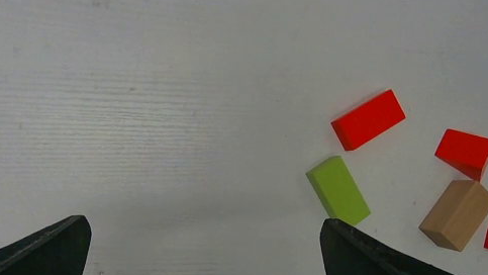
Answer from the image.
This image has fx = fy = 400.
A tray lid slides in from the camera's right side. Which is hidden last: the lime green block at [331, 180] or the plain tan wooden block at [460, 210]?
the lime green block

Sliding the lime green block at [331, 180] toward the plain tan wooden block at [460, 210]? Push it right or left, as the camera sees it?
right

